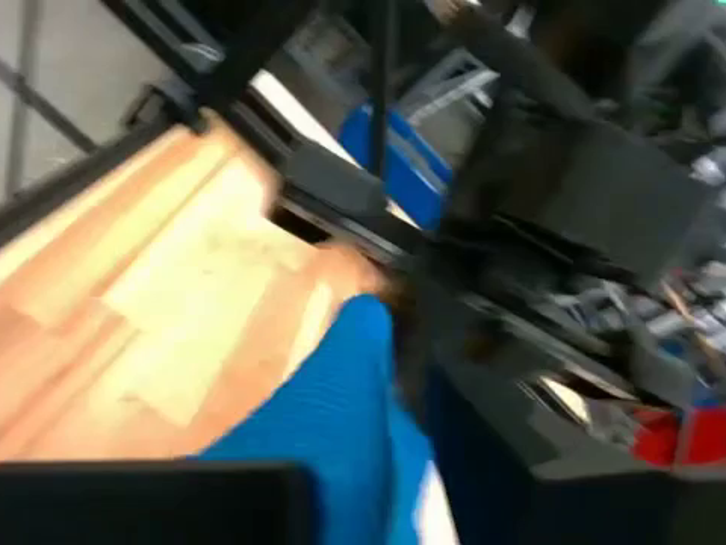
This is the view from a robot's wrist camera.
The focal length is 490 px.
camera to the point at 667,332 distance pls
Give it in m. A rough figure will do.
~3.21 meters
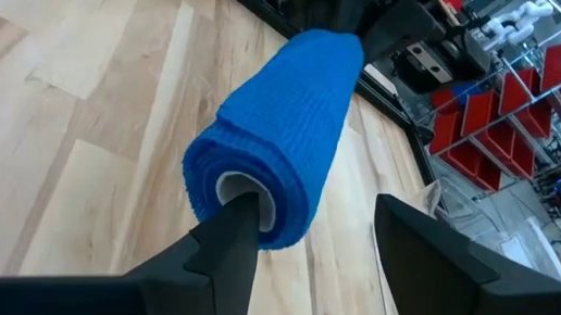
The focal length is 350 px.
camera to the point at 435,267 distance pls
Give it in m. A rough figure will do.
~0.07 meters
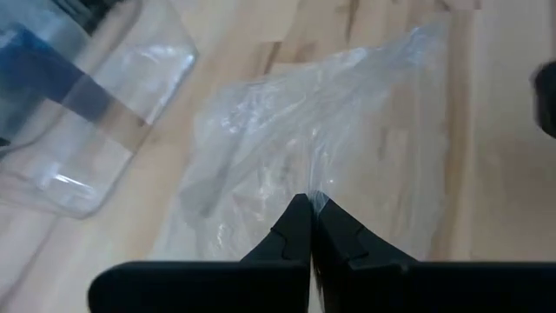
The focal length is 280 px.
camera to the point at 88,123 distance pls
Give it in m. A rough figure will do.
~0.34 meters
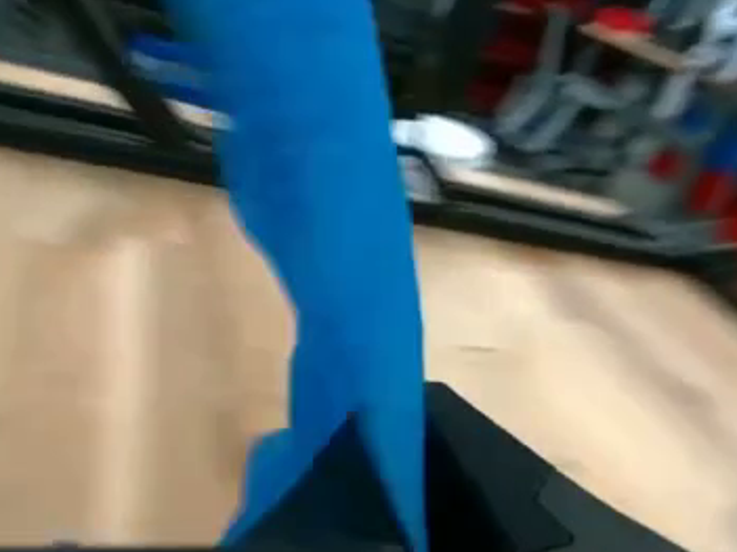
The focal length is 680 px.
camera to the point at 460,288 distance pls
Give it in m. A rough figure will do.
~0.47 meters
